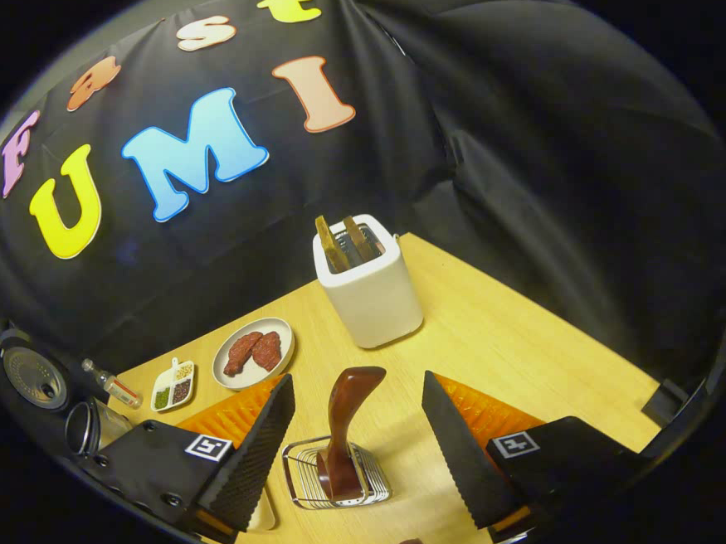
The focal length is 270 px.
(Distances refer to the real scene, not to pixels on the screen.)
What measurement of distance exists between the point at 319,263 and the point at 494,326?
28.2 centimetres

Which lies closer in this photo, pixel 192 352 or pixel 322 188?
pixel 192 352

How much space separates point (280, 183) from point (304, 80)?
1.259 feet

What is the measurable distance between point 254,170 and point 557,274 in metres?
0.915

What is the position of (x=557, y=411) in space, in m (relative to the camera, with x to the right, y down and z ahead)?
(0.225, 0.182, 0.201)

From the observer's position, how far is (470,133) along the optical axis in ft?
2.220

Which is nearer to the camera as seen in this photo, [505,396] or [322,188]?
[505,396]

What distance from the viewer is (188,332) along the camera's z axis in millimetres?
694

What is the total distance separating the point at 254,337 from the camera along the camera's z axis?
51.2cm

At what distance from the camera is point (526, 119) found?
1.612 ft

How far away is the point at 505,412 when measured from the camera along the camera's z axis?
0.292 feet

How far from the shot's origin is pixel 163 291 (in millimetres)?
624

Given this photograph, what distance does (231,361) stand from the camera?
1.532ft

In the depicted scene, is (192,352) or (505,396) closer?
(505,396)

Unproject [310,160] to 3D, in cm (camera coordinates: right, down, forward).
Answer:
(-14.5, -35.6, 68.0)

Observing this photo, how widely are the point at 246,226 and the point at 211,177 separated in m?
0.189

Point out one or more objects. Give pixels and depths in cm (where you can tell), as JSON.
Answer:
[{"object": "glass jar", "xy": [90, 429]}, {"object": "divided spice dish", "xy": [174, 385], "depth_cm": 45.7}, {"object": "white box", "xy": [369, 284], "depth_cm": 33.8}, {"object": "dark wooden spoon", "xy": [345, 415]}, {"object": "small bottle", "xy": [111, 384]}, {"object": "wooden table", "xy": [528, 354], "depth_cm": 28.8}]

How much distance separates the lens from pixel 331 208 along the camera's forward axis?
0.753 m
